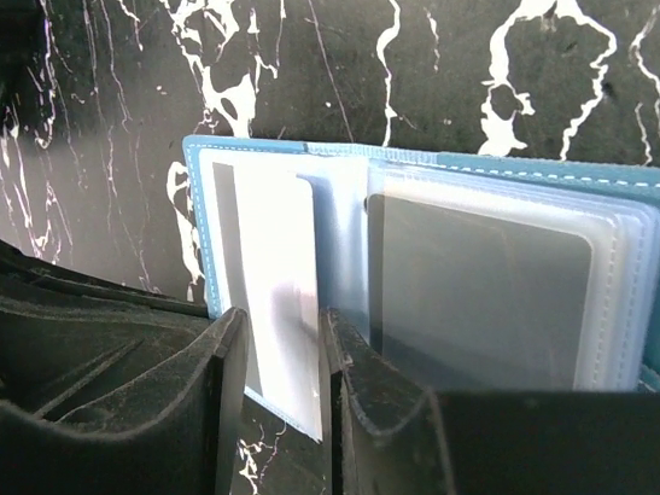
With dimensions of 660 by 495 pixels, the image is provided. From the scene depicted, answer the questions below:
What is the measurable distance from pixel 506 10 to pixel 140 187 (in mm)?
174

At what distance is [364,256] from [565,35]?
2.59 inches

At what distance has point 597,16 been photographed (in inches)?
3.81

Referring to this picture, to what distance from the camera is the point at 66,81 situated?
0.252 m

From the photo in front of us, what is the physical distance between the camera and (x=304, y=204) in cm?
14.6

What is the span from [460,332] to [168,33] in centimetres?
14.5

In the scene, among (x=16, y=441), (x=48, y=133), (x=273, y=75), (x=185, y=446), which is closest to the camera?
(x=16, y=441)

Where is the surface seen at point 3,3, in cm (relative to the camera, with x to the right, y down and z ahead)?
(-15.3, -11.4, 23.7)

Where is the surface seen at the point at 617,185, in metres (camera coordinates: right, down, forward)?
(0.053, -0.012, 0.099)

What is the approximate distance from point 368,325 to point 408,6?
0.259ft

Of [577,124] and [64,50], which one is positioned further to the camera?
[64,50]

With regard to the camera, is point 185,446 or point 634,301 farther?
point 634,301

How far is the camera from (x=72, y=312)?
165mm

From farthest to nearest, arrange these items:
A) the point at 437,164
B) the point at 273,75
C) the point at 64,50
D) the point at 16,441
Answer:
the point at 64,50, the point at 273,75, the point at 437,164, the point at 16,441

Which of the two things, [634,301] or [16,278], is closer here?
[634,301]

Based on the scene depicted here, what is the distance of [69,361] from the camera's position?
173 mm

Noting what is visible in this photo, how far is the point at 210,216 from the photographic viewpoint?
0.185m

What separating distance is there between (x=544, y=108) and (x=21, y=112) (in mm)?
309

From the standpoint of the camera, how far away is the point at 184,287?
229 mm

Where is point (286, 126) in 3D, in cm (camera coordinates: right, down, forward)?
(-1.3, -3.7, 15.8)

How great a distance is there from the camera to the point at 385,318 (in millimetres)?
135

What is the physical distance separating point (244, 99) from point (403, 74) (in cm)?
6.1

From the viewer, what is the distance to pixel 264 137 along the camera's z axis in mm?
166
